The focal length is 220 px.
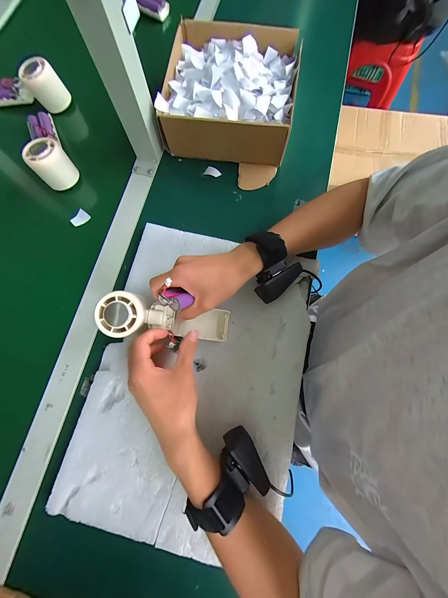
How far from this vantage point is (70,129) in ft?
1.454

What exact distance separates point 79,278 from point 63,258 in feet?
0.151

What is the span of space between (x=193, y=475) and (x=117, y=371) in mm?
165

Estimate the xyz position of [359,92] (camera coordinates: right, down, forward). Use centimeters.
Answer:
(88.2, -134.1, 146.0)

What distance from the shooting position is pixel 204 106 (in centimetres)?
33.9

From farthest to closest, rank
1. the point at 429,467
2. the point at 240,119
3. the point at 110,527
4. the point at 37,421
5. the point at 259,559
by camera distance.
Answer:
1. the point at 240,119
2. the point at 37,421
3. the point at 110,527
4. the point at 259,559
5. the point at 429,467

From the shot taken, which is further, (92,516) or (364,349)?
(92,516)

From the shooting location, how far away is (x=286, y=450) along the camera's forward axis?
29.2 cm

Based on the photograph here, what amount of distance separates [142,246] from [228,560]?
0.385m

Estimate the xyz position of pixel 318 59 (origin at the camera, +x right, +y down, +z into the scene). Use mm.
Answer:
(235, -597, 559)

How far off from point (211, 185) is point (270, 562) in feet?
1.569

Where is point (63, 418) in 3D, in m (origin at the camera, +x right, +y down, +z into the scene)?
(-0.221, 0.164, 0.310)

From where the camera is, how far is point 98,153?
0.461 meters

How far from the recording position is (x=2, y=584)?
0.264 metres

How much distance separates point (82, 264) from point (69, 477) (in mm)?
361

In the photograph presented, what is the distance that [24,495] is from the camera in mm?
285

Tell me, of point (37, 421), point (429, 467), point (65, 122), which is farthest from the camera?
point (65, 122)

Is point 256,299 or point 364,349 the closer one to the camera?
point 364,349

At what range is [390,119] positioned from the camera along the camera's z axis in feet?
3.064

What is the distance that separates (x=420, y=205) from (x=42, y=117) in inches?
23.50

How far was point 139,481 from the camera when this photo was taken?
0.281 meters

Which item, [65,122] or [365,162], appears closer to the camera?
[65,122]

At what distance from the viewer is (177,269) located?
0.264 meters
